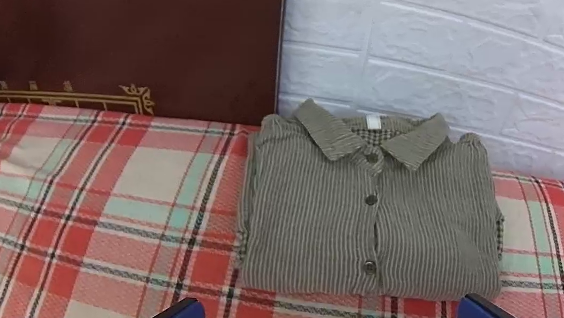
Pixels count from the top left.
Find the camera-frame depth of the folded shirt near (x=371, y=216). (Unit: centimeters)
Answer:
36.1cm
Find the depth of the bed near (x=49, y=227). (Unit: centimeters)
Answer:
36.1cm
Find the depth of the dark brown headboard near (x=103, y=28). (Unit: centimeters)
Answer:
39.6cm
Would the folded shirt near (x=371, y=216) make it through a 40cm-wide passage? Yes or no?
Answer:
yes
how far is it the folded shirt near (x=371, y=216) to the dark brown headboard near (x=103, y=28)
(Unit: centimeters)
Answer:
38.7cm
